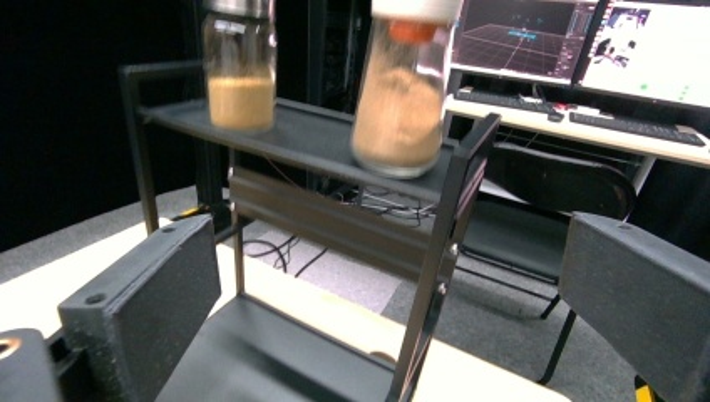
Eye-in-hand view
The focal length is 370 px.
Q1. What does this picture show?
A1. A robot gripper's view of a small black two-tier rack with two glass jars of powder on its top shelf, in a room with a folding chair and a desk with monitors behind.

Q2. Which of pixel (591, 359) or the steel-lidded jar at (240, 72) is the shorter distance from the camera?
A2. The steel-lidded jar at (240, 72).

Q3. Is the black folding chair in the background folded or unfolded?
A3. Unfolded

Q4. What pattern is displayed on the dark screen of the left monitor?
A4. A grid of lines

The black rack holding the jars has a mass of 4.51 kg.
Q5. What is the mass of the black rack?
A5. The black rack has a mass of 4.51 kg.

